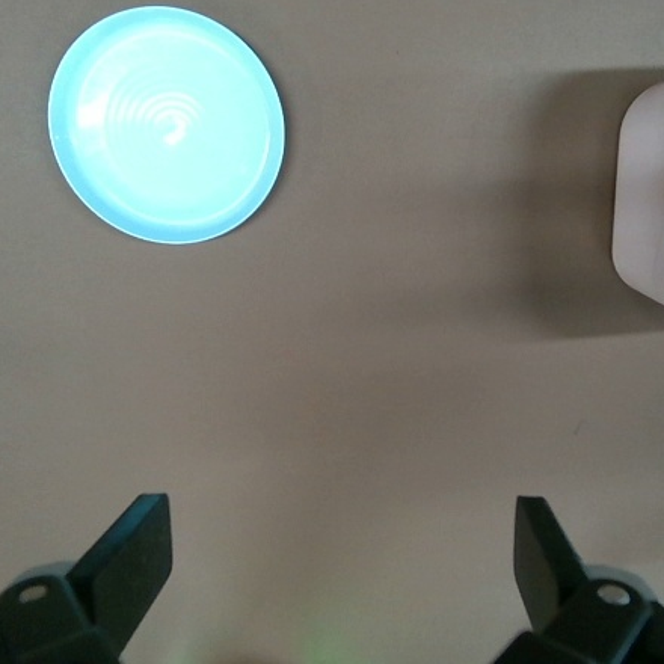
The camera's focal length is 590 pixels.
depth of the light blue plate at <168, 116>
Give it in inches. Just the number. 19.0
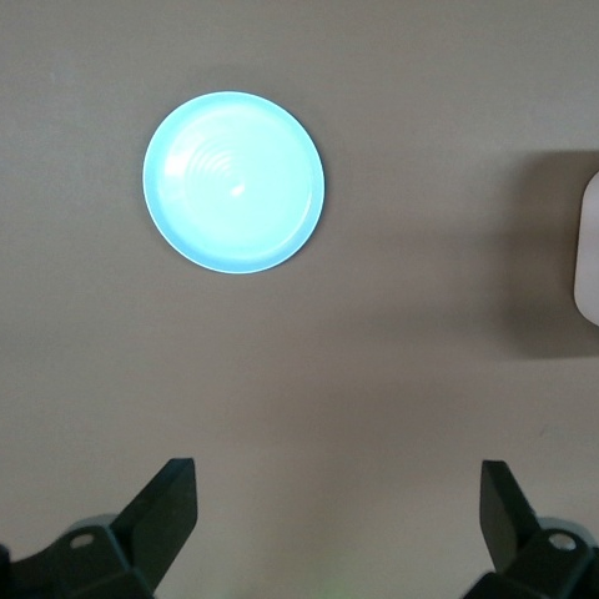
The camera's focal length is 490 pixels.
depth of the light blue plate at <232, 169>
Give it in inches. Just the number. 20.2
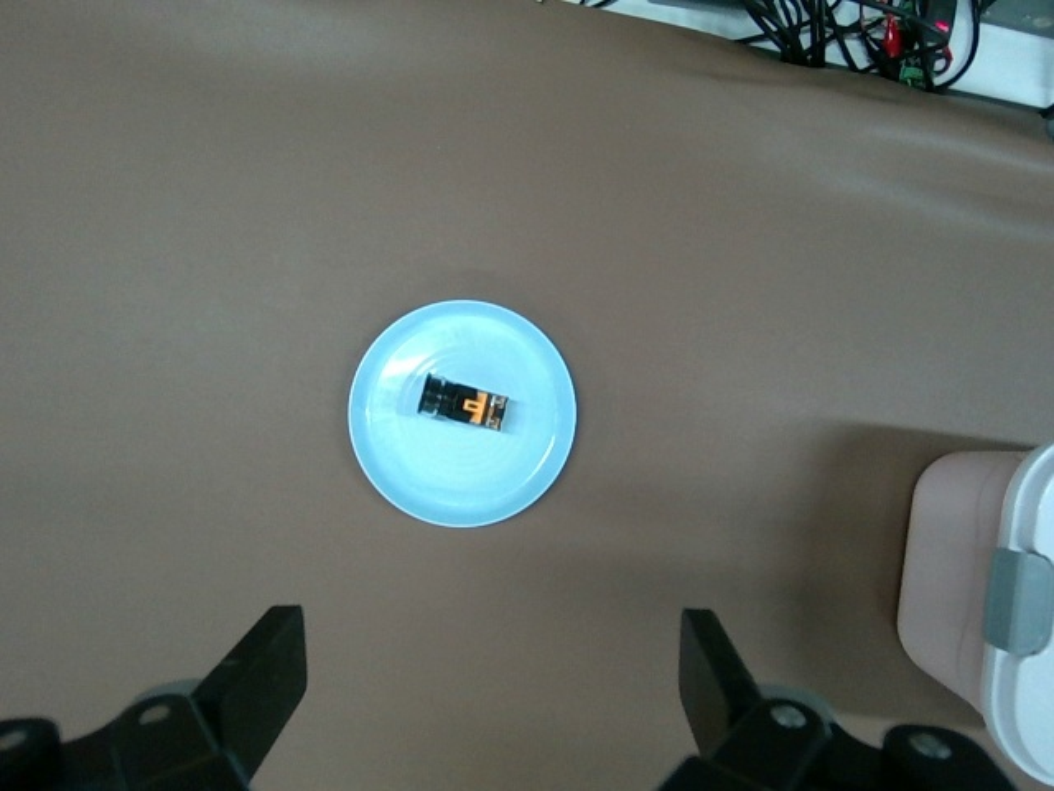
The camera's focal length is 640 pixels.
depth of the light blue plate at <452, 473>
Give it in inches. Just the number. 21.1
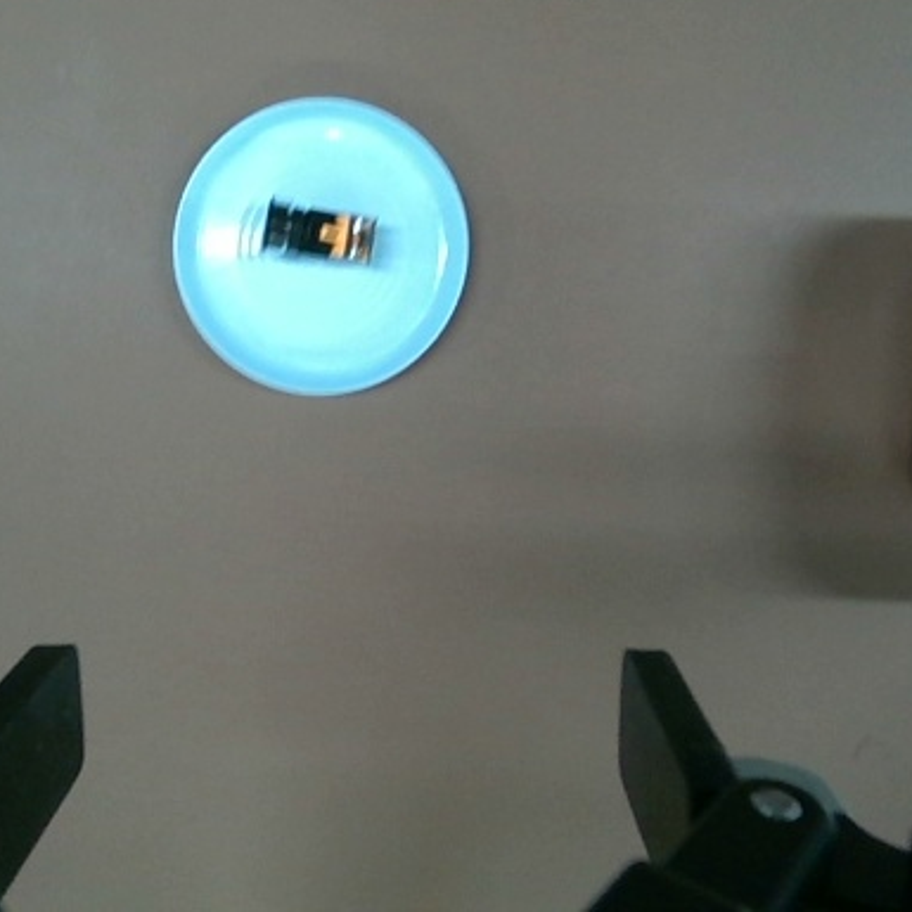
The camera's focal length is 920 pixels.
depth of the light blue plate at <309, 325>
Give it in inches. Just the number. 23.5
